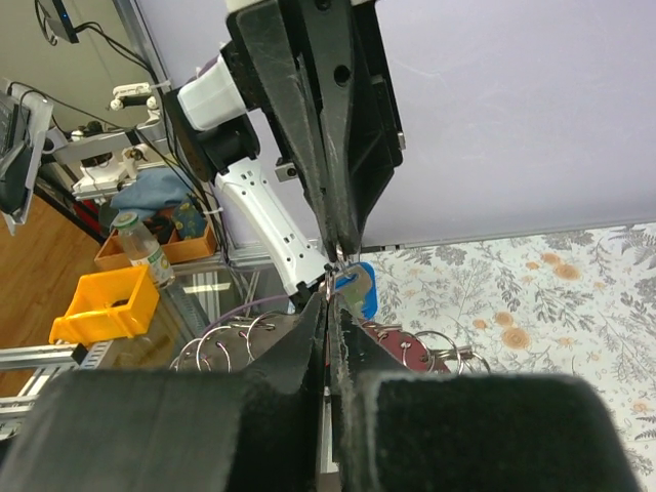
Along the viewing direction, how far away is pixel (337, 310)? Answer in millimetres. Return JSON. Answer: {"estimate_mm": 124}
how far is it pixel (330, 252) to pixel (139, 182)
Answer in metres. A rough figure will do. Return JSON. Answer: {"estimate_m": 1.00}
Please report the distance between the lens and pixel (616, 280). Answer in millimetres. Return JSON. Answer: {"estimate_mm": 651}
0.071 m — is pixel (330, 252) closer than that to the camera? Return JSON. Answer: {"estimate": false}
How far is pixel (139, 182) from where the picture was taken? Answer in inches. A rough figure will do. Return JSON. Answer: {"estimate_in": 41}
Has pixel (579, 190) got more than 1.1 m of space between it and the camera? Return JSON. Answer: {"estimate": false}
